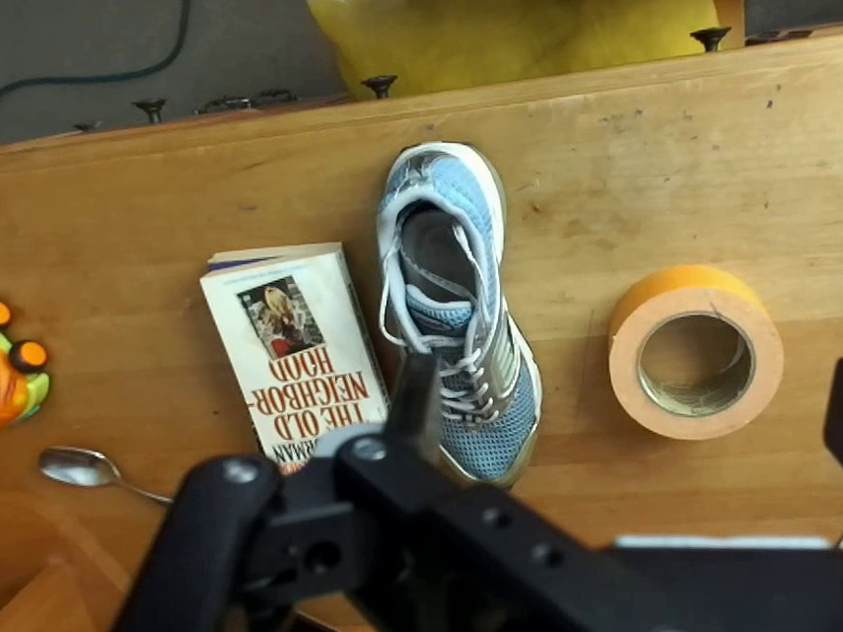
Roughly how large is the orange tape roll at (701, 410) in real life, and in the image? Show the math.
Actual size ~ 12.4 cm
Opposite edges: (696, 265), (696, 439)
Apparent size = 439 - 265 = 174 px
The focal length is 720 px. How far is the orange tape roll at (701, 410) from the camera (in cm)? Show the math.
Depth = focal length * actual size / apparent size = 720 * 12.4 / 174 = 51.3 cm
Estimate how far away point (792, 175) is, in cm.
49.6
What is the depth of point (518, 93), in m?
0.501
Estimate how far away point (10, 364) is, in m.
0.594
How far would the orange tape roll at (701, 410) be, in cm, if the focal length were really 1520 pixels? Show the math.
Depth = focal length * actual size / apparent size = 1520 * 12.4 / 174 = 108.3 cm
